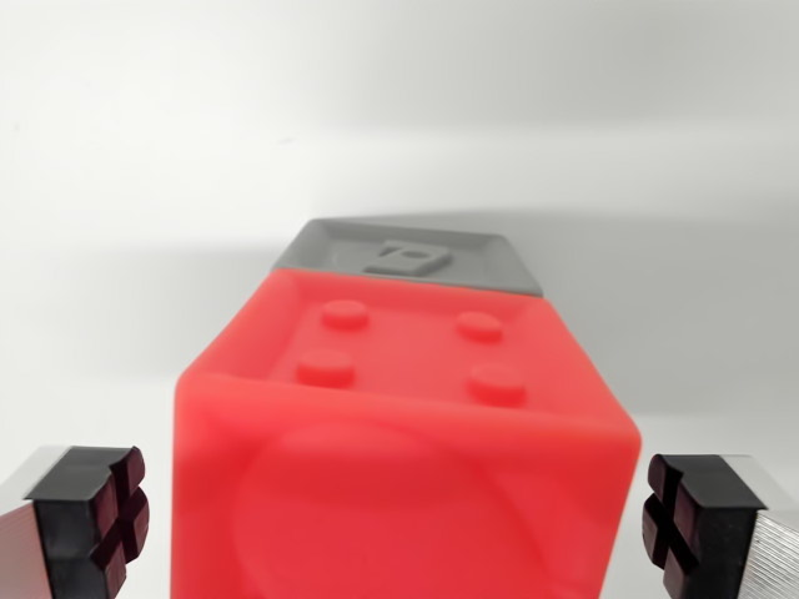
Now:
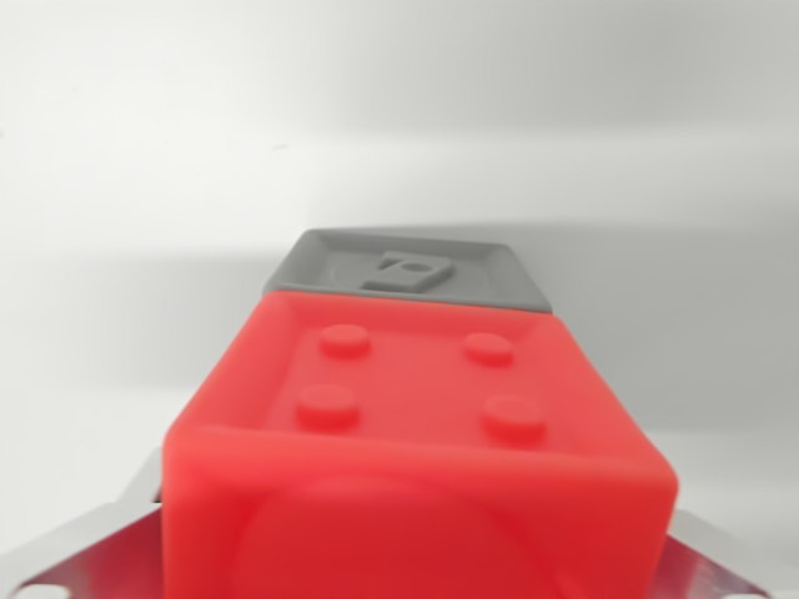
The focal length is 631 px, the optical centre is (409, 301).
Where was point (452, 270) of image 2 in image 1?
[450, 258]
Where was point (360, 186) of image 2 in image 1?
[360, 177]
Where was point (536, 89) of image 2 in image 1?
[530, 83]
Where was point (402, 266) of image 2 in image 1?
[402, 253]
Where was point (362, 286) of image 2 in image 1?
[363, 270]
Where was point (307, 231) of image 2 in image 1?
[311, 220]
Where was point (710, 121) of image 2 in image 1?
[698, 114]
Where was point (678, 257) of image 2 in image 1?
[667, 246]
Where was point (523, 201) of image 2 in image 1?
[518, 192]
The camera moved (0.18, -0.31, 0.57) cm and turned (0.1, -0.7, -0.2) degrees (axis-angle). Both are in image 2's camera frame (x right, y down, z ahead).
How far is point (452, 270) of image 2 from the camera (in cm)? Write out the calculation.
Match in image 1: (450, 258)
Lens distortion: small
Corrected for the turn = (450, 258) rotated by (-0.1, 0.7, 0.2) degrees = (458, 259)
Shift in y = 259 - 270 = -11 px
Pixels from centre = 259 - 301 = -42 px
Depth = (focal length × move down - pixels from centre × move ahead) / shift = (631 × (-0.31) - (-42) × 0.57) / (-11) = (-195.61 - (-23.94)) / (-11) = -171.67 / (-11) = 15.6 cm
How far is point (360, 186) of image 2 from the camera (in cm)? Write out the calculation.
Match in image 1: (360, 177)
Lens distortion: small
Corrected for the turn = (360, 177) rotated by (-0.1, 0.7, 0.2) degrees = (368, 178)
Shift in x = 368 - 360 = 8 px, too small to triangulate
Estimated depth ≈ 16.2 cm
